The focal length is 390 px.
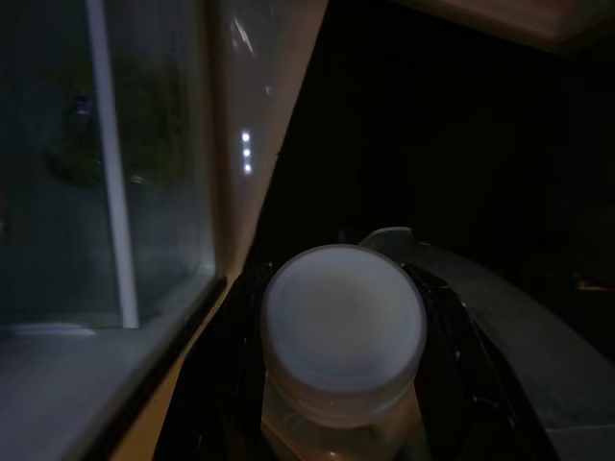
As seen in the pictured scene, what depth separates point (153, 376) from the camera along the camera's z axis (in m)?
0.297

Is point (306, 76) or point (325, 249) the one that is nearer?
point (325, 249)

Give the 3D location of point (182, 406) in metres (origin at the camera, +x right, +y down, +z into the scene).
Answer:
(-0.022, 0.031, 0.068)

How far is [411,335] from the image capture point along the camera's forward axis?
0.268 feet

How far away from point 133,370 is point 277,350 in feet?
0.853

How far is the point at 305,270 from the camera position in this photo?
0.282ft

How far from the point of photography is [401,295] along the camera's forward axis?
8.6 centimetres

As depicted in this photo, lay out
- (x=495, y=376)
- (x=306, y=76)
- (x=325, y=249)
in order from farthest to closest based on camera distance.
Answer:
(x=306, y=76) > (x=325, y=249) > (x=495, y=376)

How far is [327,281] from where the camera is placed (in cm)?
8.2

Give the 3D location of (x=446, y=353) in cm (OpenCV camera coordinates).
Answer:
(2.7, 2.3, 7.4)

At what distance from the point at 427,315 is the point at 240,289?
4.1 centimetres

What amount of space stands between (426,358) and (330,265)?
2.9cm

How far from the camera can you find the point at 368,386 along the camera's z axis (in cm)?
7.7

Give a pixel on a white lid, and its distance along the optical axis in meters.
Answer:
(343, 321), 0.079 meters

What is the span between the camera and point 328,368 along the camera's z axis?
75 millimetres

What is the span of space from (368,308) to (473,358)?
23 millimetres

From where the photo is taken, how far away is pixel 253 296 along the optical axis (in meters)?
0.084

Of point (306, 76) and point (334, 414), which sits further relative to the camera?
point (306, 76)
